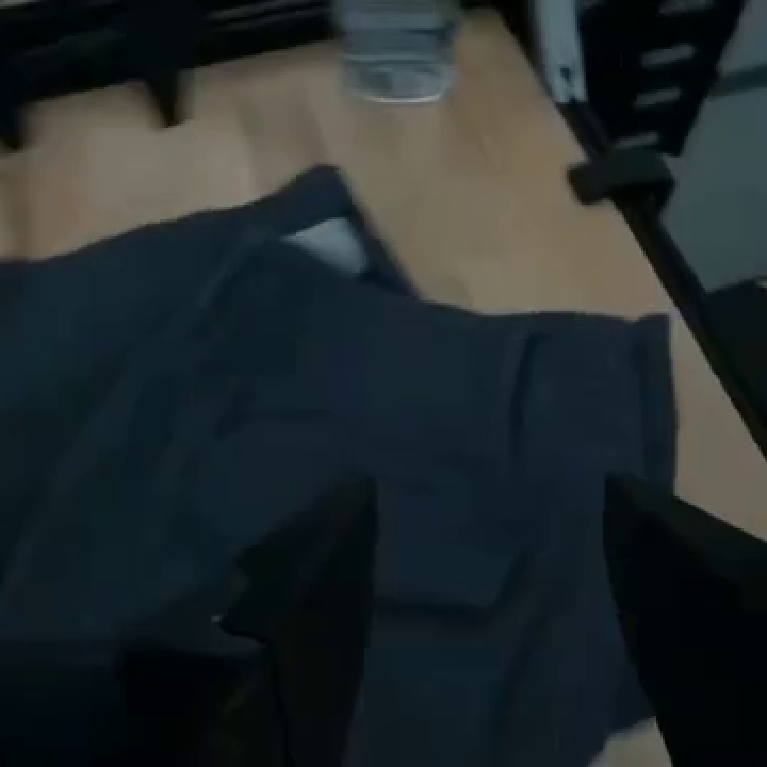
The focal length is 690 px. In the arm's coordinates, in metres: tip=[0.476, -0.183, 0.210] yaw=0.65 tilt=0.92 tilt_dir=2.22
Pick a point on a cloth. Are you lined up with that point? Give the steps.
Cloth: at (484, 618)
Spot straight below the gripper: (469, 683)
Offset right in the picture: about 0.006 m
Offset up in the picture: about 0.019 m
Picture right, in the arm's axes = (cos(yaw), sin(yaw)) = (cos(0.65), sin(0.65)) = (0.796, 0.605)
Picture up, in the arm's axes = (-sin(yaw), cos(yaw)) = (-0.605, 0.796)
Move = offset right * picture right + offset up * picture up = 0.006 * (0.796, 0.605) + 0.019 * (-0.605, 0.796) = (-0.007, 0.019) m
Goal = tip + move = (0.476, -0.183) + (-0.007, 0.019) = (0.469, -0.164) m
Length of the move = sqrt((-0.007)^2 + 0.019^2) = 0.02025 m
Lined up (within 0.02 m)? 0.02025 >= 0.02, so no
